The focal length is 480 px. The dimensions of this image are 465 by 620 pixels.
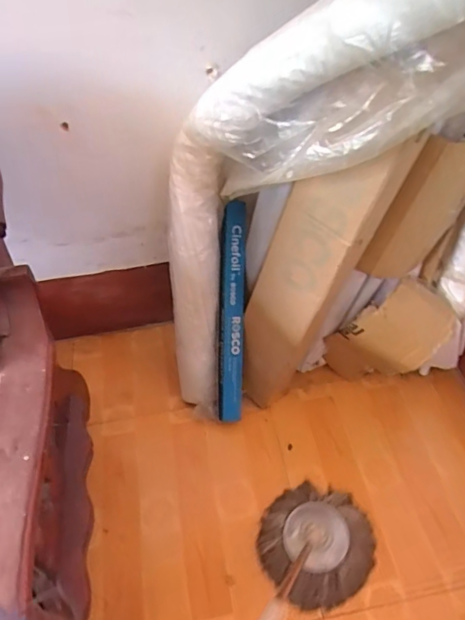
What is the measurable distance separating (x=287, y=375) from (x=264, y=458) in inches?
9.62

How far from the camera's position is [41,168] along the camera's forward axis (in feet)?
4.023

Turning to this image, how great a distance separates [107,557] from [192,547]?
0.211 m

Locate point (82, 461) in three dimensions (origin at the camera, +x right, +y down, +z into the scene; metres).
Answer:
(-0.356, 0.361, 1.148)

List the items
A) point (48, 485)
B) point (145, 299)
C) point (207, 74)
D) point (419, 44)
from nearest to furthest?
1. point (419, 44)
2. point (48, 485)
3. point (207, 74)
4. point (145, 299)

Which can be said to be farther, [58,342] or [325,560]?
[58,342]

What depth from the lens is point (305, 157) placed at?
2.998 feet

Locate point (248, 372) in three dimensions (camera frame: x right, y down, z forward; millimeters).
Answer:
(44, 177, 1363)

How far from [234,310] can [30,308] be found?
0.556 meters

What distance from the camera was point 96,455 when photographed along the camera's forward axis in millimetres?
1380

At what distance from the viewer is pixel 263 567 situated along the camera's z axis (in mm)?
1160

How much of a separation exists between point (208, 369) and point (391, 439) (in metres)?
0.545

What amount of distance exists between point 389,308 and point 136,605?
3.073 feet

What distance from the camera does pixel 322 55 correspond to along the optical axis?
820mm

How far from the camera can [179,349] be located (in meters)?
1.385

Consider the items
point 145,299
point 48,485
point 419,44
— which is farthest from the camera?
point 145,299

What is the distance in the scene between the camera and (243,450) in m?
1.373

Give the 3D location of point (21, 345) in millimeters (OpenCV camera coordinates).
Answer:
(-421, 71, 961)

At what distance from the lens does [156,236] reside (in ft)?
4.591

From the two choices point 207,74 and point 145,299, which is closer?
point 207,74

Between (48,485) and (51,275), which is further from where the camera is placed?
(51,275)

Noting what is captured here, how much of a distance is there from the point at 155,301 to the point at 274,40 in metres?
0.915

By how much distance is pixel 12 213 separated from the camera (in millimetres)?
1283
